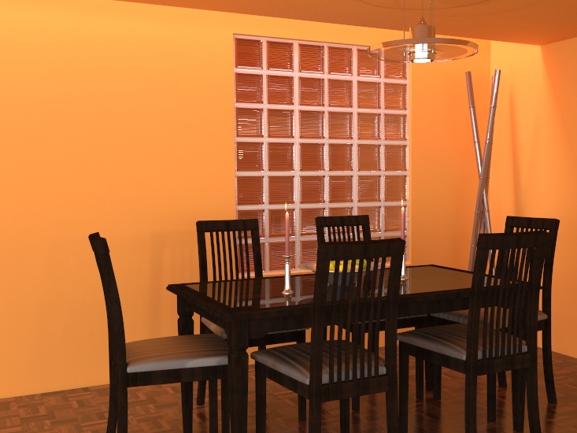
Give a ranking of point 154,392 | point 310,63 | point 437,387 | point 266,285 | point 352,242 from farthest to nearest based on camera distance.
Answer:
point 310,63 > point 154,392 > point 437,387 > point 266,285 > point 352,242

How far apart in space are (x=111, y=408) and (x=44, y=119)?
1.43m

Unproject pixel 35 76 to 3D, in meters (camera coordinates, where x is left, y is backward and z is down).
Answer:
(1.13, -3.19, -0.63)

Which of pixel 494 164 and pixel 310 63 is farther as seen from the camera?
pixel 494 164

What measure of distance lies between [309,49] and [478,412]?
205cm

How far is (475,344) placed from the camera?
2.26 meters

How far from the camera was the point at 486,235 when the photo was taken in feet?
7.21

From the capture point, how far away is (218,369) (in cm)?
229

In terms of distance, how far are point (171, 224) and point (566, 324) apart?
2185mm

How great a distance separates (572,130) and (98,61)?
2.45 meters

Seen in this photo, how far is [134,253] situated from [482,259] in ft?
5.97

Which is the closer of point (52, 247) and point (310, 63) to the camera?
point (52, 247)

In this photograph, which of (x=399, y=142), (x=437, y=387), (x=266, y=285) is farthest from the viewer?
(x=399, y=142)

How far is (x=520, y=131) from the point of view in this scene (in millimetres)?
4029

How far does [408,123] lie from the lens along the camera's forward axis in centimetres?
405

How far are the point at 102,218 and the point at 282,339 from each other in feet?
3.72

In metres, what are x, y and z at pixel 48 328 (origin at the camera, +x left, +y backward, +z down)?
(1.10, -3.27, 0.52)

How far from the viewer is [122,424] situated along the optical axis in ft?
7.27

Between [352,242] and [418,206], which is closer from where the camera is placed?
[352,242]

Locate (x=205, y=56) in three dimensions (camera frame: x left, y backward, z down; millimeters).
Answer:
(414, -3510, -798)

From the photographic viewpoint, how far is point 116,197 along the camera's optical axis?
11.0ft

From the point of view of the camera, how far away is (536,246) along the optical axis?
2288mm

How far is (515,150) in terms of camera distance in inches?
160
